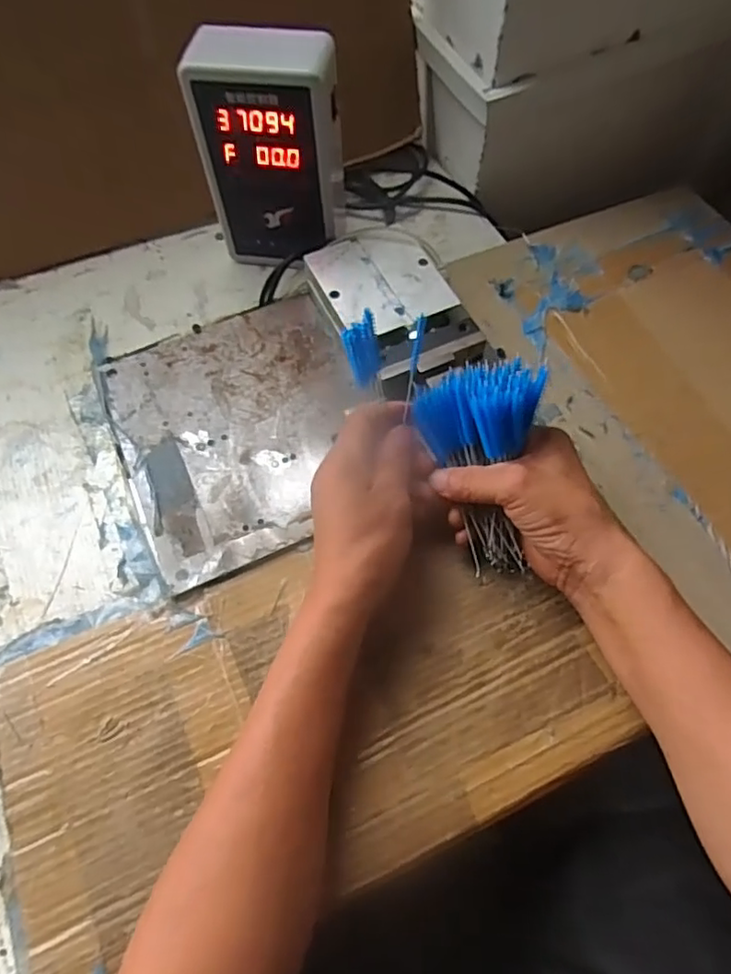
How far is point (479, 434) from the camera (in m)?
0.385
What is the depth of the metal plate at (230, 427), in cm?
49.3
